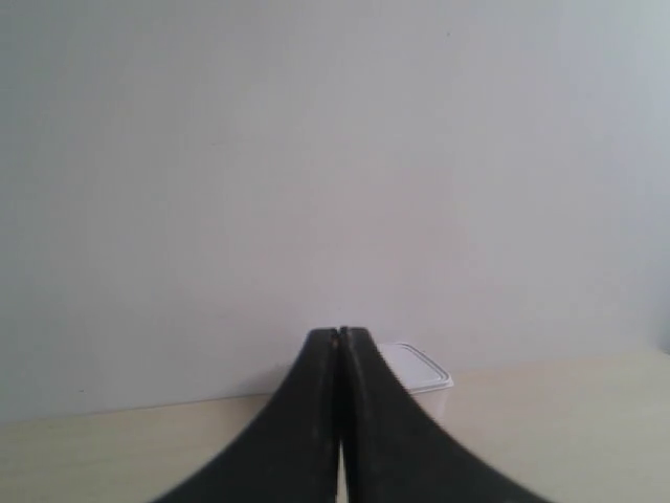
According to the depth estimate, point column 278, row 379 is 75.3 centimetres from the camera.
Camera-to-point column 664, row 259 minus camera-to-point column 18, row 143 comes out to 40.7 centimetres.
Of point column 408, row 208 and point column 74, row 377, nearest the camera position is point column 74, row 377.
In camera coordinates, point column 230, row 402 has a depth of 71.9 centimetres.
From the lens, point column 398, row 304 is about 79.1 centimetres away.
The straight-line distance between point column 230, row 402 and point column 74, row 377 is 20.1 centimetres.
